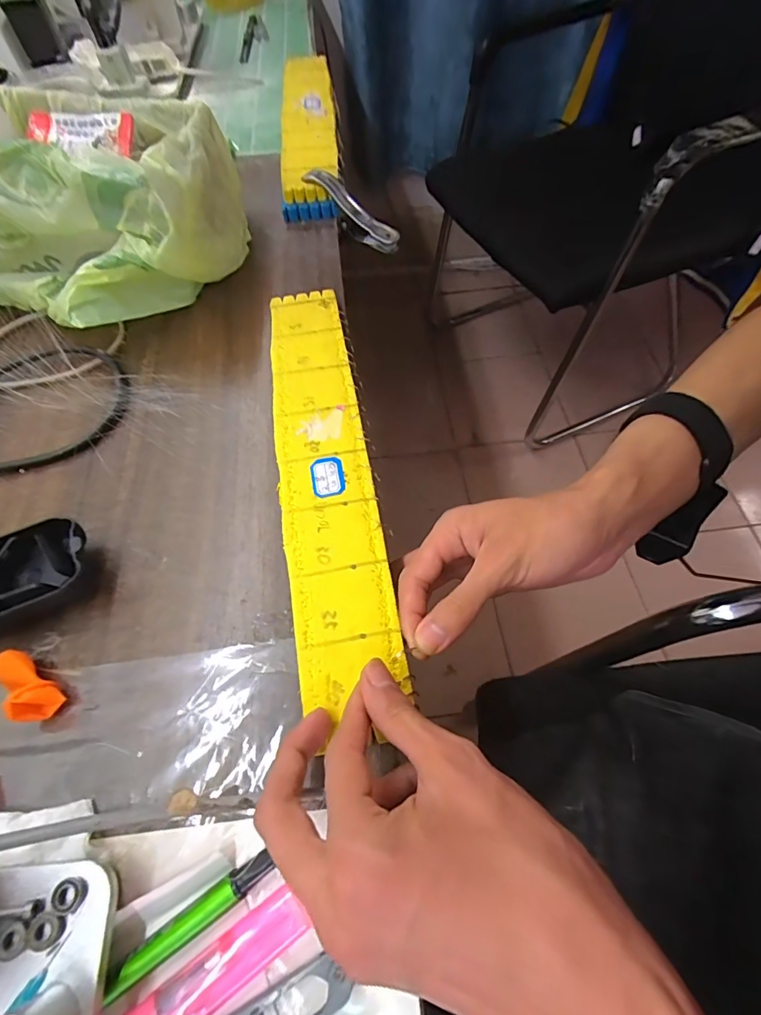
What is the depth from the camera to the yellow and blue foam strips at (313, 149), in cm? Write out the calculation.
Opposite edges: (310, 56), (309, 222)
Actual size across the line of sight ≈ 19.8 cm
Size in the image = √((310 - 309)² + (222 - 56)²) = 166 px
Focal length ≈ 450 px
Distance from the camera = focal length · actual size / size in the image = 450 · 19.8 / 166 = 53.7 cm
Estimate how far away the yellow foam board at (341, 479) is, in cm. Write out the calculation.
Opposite edges: (274, 299), (341, 716)
Actual size across the line of sight ≈ 28.9 cm
Size in the image = √((341 - 274)² + (716 - 299)²) = 422 px
Distance from the camera = focal length · actual size / size in the image = 450 · 28.9 / 422 = 30.8 cm
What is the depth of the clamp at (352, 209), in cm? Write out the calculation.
Opposite edges: (307, 173), (394, 251)
Actual size across the line of sight ≈ 12.1 cm
Size in the image = √((394 - 307)² + (251 - 173)²) = 117 px
Distance from the camera = focal length · actual size / size in the image = 450 · 12.1 / 117 = 46.5 cm
